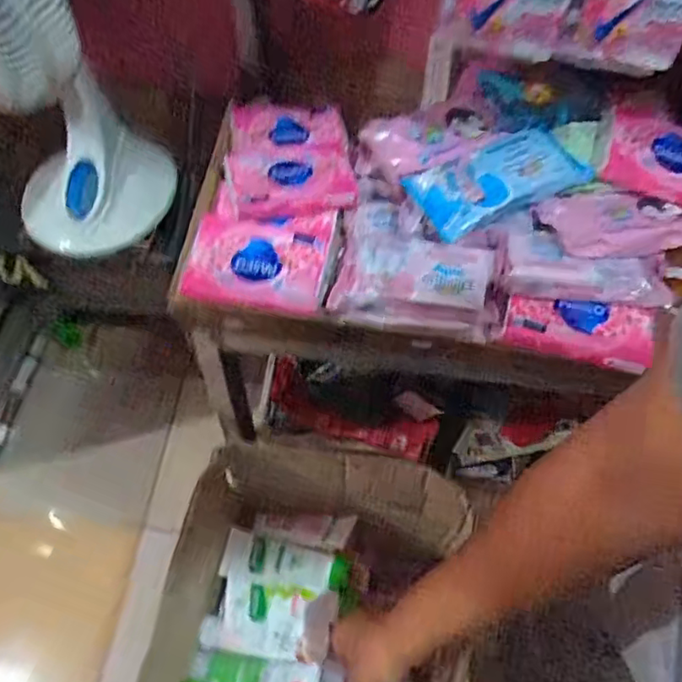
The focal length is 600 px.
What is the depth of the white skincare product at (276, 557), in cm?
74.0
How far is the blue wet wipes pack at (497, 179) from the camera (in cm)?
70.1
